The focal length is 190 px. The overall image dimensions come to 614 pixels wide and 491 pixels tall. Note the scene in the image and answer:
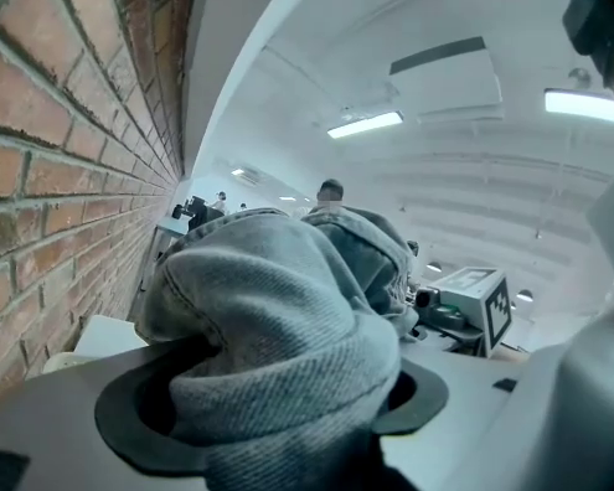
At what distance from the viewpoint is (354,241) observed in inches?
4.57

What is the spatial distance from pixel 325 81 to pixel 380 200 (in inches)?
128.41

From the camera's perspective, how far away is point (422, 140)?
8.122 feet

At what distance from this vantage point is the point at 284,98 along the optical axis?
89.58 inches

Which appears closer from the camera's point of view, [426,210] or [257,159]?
[257,159]

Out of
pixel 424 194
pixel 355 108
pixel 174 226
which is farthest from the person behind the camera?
pixel 424 194

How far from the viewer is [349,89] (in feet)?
5.754

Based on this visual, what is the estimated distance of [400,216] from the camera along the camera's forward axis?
4766mm

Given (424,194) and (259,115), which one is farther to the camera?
(424,194)

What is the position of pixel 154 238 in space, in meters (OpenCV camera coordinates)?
(-1.464, -0.077, 1.448)

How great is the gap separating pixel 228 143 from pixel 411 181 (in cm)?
363.3

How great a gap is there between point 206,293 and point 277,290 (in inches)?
1.17

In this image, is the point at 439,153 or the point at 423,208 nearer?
the point at 439,153

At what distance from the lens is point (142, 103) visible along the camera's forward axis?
242 millimetres

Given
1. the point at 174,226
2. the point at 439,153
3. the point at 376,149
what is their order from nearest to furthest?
the point at 174,226 < the point at 439,153 < the point at 376,149

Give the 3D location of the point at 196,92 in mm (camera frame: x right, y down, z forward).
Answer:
(-313, -468, 407)

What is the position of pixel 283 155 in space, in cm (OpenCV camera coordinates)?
(-40.5, -167.1, 324.6)

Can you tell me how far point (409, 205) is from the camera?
14.637 ft

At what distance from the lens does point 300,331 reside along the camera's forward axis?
60 millimetres

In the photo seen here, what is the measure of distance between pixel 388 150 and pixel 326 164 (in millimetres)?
1208

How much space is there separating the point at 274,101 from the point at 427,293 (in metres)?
3.194

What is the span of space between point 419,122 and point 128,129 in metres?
2.466

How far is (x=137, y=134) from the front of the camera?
29.8 cm
